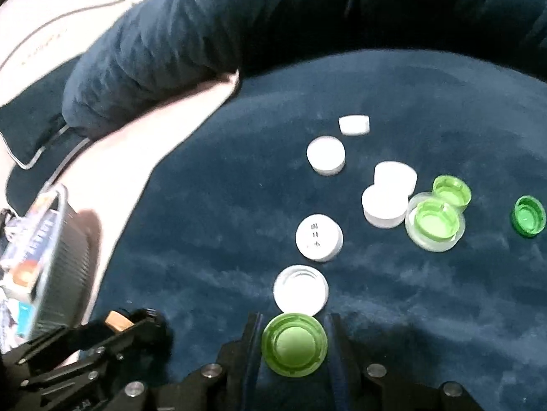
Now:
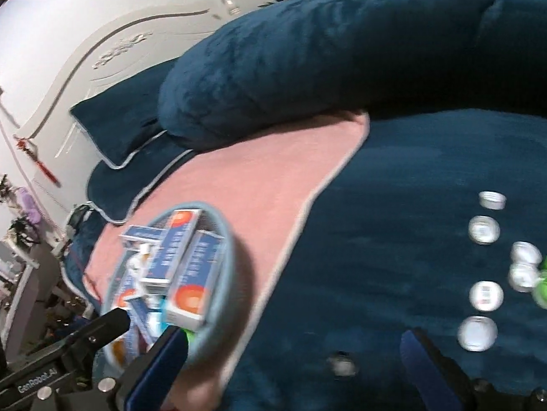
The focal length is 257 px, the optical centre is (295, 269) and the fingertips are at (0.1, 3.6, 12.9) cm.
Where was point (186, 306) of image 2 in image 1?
[20, 281]
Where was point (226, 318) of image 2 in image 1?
[61, 290]
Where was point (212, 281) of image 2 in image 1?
[46, 257]
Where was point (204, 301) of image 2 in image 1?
[34, 276]
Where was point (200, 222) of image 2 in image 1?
[52, 204]
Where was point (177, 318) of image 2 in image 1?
[14, 293]
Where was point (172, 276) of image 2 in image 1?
[18, 255]
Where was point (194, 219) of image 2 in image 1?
[48, 202]
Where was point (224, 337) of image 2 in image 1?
[72, 308]
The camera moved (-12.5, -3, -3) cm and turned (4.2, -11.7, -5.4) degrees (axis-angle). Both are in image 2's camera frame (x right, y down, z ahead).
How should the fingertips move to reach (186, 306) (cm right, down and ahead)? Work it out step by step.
Same point in image 1: (20, 281)
Lens distortion: too large to triangulate
Depth ≈ 20.9 cm
Right of the camera ≈ -9.6 cm
Down from the camera ≈ 3.3 cm
From the fingertips = (right, down, depth) - fingertips = (-9.6, 3.3, 20.9) - (0.1, 3.6, 12.9) = (-9.7, -0.3, 8.0) cm
Would the fingertips close on that exact spot? no
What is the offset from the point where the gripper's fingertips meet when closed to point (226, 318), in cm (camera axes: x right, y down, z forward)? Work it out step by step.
Same point in image 1: (61, 290)
Lens distortion: too large to triangulate
Depth ≈ 23.6 cm
Right of the camera ≈ -6.5 cm
Down from the camera ≈ 4.7 cm
From the fingertips = (right, down, depth) - fingertips = (-6.5, 4.7, 23.6) - (0.1, 3.6, 12.9) = (-6.6, 1.1, 10.7) cm
Would the fingertips close on that exact spot? no
